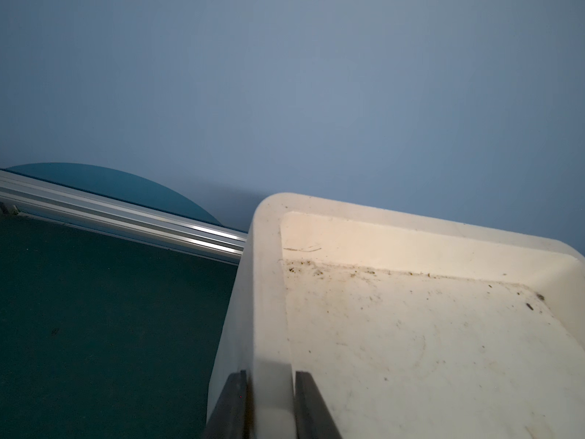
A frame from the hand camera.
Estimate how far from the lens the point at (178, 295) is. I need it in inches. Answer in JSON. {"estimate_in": 14.0}
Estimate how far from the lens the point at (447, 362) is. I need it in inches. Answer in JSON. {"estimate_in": 5.9}
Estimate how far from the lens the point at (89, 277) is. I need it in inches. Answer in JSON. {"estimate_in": 13.1}
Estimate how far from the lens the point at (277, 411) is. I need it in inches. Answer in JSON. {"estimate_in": 2.9}
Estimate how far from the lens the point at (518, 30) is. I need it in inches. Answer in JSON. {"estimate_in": 10.1}
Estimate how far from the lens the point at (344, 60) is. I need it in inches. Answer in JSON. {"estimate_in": 10.7}
